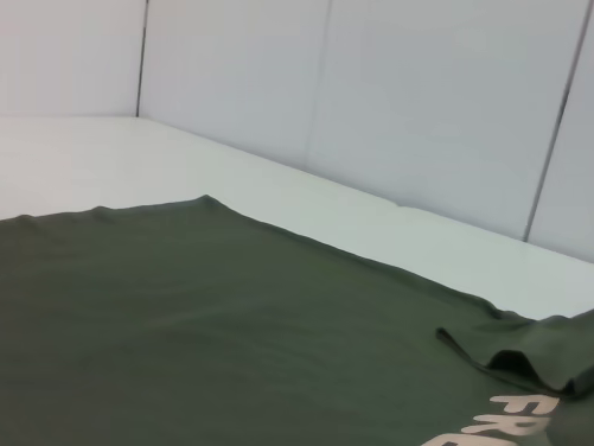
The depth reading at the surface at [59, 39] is 119.2 centimetres.
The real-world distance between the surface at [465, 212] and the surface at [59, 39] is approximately 70.4 centimetres.
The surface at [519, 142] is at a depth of 97.2 centimetres.
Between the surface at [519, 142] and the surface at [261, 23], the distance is 47.5 centimetres.
